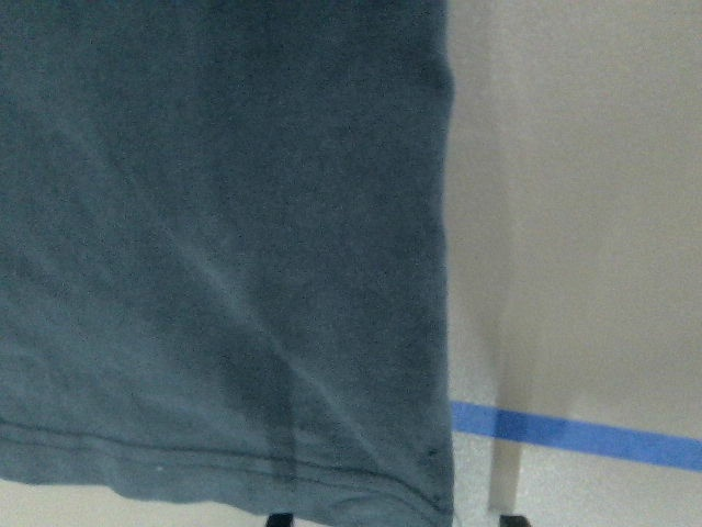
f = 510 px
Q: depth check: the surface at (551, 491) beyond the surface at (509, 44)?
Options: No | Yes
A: Yes
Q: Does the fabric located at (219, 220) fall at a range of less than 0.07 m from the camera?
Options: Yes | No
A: No
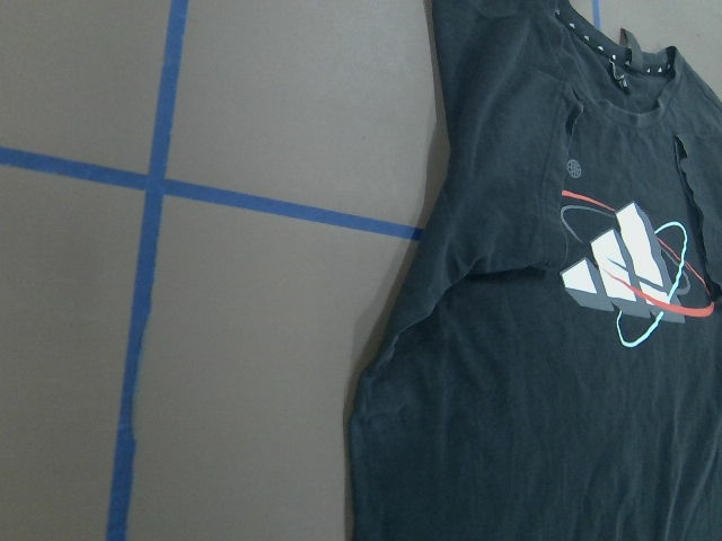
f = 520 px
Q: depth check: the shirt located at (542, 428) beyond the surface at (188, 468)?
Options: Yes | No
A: Yes
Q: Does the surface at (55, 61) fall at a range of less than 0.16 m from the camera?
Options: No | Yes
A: No
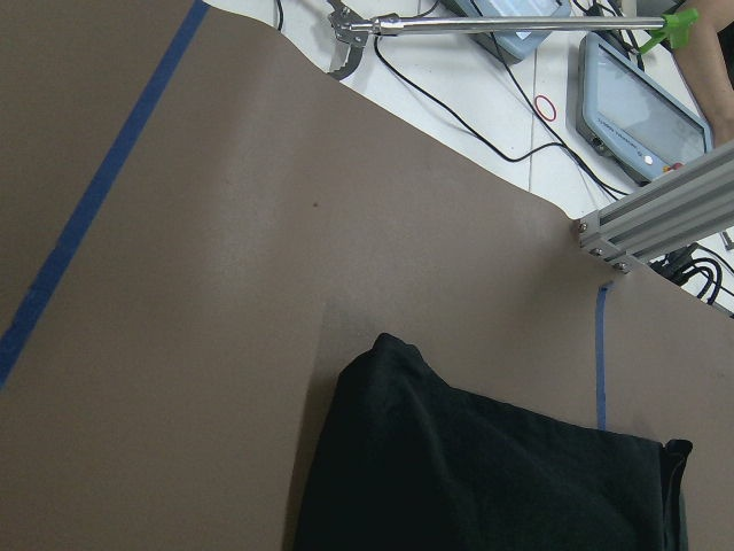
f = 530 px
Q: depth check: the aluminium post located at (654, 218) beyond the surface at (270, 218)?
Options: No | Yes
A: Yes
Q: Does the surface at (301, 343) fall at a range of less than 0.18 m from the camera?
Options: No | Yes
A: No
